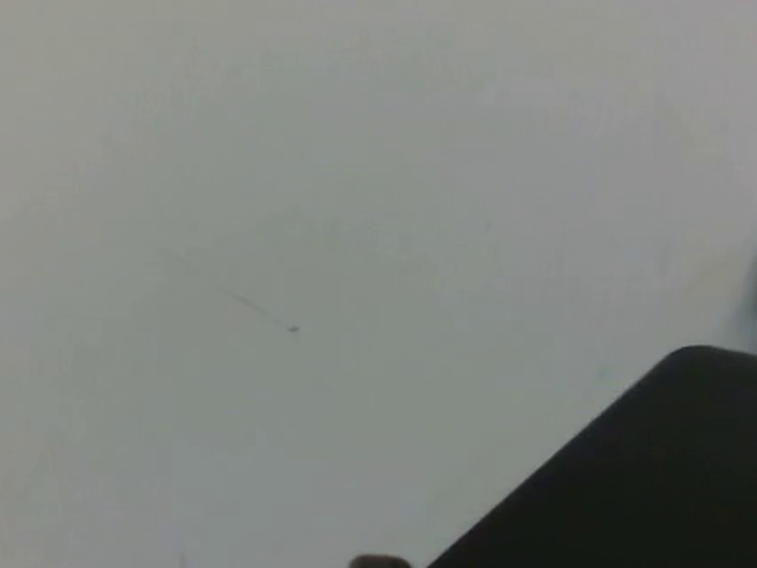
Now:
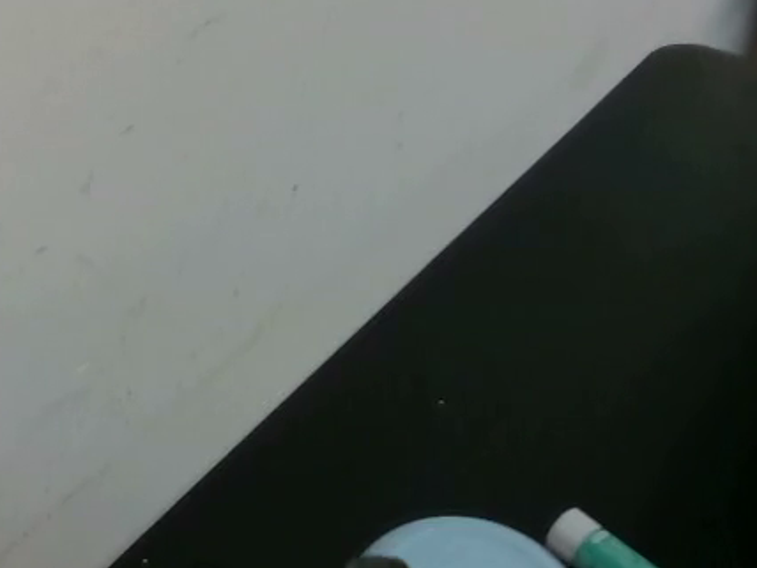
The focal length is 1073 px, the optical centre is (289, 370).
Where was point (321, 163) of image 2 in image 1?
[394, 451]
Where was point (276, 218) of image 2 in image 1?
[369, 485]
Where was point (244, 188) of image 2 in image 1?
[347, 470]
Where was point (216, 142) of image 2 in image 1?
[327, 447]
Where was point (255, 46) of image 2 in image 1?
[344, 396]
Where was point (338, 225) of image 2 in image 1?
[413, 486]
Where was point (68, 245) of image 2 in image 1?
[249, 509]
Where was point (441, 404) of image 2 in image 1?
out of view
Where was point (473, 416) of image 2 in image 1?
out of view
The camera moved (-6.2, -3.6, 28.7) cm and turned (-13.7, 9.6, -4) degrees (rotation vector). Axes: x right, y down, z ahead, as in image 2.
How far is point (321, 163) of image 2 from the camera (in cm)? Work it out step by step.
Same point in image 1: (394, 451)
Lens distortion: small
With the camera's turn undone = (394, 451) rotated by (13.7, -9.6, 4) degrees = (216, 193)
Parallax in x = 216 - 321 = -105 px
Pixels from centre = 216 - 289 = -73 px
Depth = (focal length · move right - pixels from centre · move ahead) / parallax = (1073 · (-6.2) - (-73) · 28.7) / (-105) = (-6652.6 - (-2095.1)) / (-105) = -4557.5 / (-105) = 43.4 cm
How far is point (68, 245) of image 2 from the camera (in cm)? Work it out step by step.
Same point in image 1: (249, 509)
Lens distortion: small
With the camera's turn undone = (249, 509) rotated by (13.7, -9.6, 4) degrees = (65, 241)
Parallax in y = 241 - 245 = -4 px, too small to triangulate
Depth ≈ 33.5 cm
